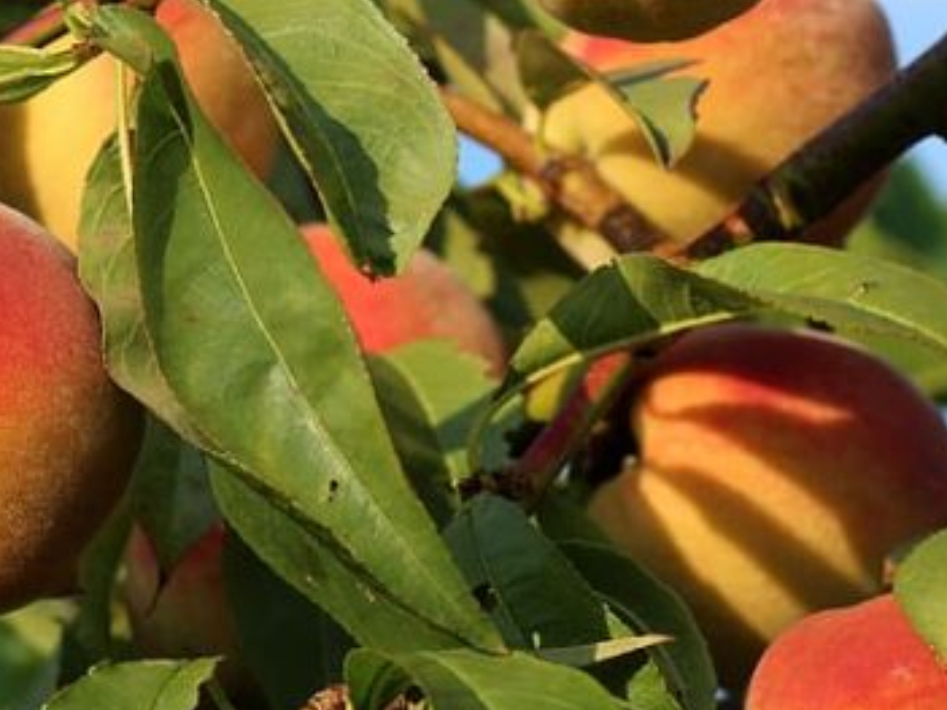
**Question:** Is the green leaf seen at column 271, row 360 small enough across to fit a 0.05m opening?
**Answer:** Yes.

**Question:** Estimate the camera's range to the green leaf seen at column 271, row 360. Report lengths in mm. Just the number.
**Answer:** 652

